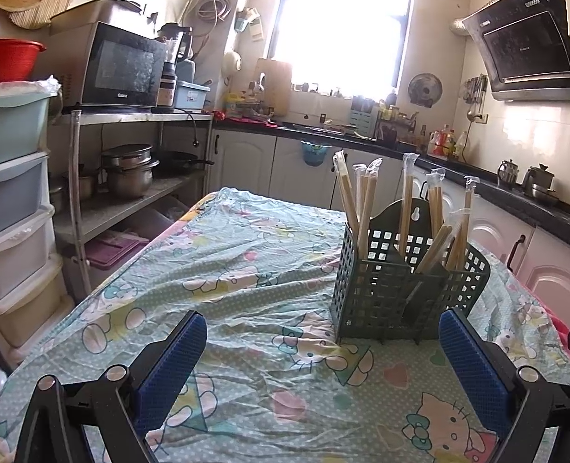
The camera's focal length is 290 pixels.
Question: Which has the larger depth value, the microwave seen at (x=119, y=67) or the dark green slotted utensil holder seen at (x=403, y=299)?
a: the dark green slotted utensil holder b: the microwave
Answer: b

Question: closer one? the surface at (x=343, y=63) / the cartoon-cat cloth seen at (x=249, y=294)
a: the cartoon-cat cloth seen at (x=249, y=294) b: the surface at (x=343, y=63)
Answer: a

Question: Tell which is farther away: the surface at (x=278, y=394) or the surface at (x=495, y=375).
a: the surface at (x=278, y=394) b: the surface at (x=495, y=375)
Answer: a

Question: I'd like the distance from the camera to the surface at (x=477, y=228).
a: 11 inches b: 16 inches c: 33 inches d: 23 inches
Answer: c

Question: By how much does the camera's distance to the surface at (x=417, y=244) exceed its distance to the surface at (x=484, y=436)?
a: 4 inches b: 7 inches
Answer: b

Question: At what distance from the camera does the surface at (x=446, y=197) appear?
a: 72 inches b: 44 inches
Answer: b

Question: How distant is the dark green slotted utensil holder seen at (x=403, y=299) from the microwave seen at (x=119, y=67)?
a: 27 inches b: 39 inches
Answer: b

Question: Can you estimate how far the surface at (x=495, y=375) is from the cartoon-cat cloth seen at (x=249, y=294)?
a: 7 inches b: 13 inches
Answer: b

